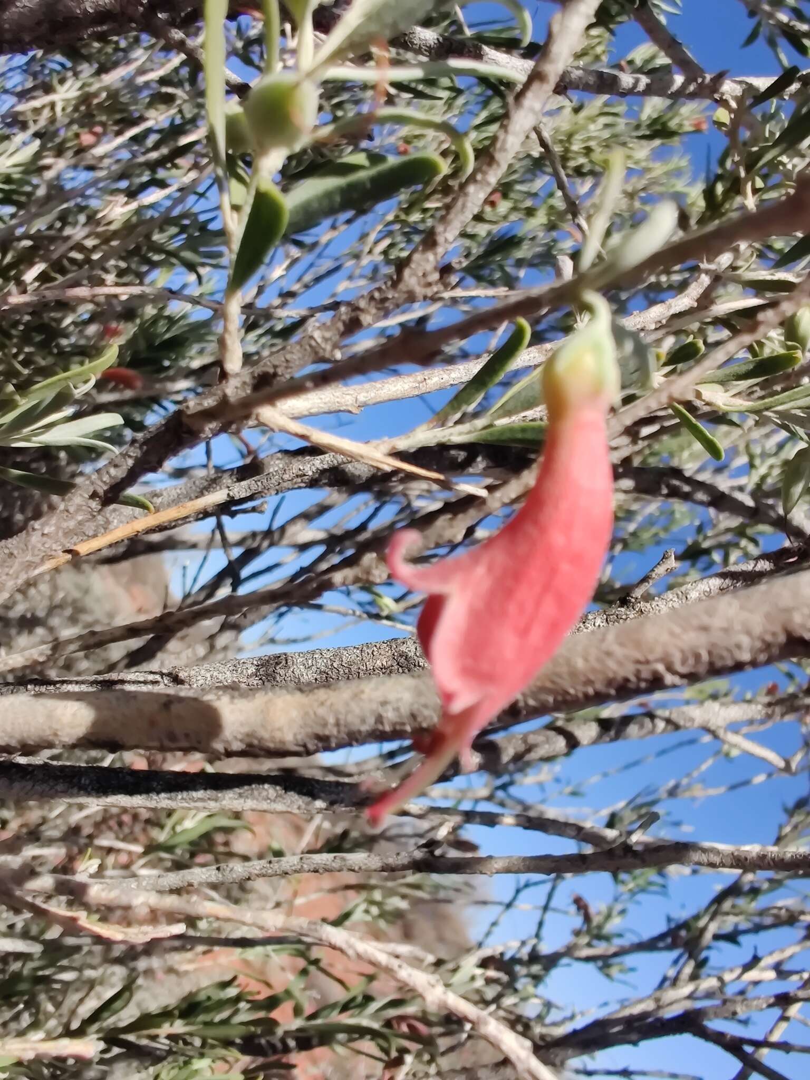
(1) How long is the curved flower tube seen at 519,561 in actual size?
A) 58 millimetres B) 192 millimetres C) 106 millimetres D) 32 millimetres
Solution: D
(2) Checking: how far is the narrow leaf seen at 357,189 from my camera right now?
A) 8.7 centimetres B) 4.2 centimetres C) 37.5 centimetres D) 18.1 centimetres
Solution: A
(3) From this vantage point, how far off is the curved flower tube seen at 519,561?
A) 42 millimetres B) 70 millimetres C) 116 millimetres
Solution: B
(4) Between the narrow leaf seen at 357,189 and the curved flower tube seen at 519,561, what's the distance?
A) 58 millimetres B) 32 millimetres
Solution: B
